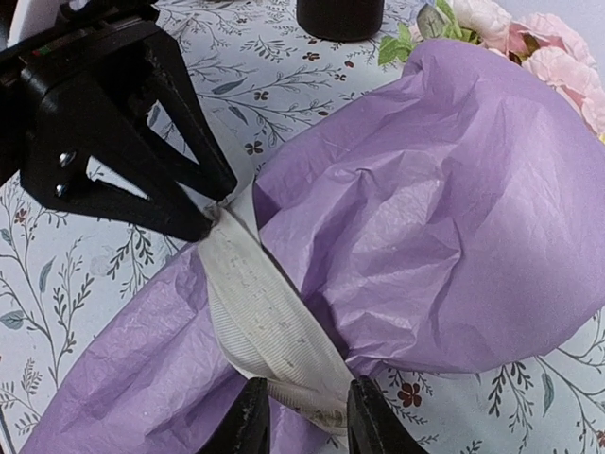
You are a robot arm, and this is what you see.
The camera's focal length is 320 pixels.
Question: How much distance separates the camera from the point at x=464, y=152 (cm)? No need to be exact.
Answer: about 10 cm

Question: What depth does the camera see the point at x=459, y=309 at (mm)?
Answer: about 101 mm

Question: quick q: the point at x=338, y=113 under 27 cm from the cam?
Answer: yes

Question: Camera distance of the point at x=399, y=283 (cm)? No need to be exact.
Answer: about 11 cm

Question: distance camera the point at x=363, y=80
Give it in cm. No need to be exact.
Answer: about 27 cm

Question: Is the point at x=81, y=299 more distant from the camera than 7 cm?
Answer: yes

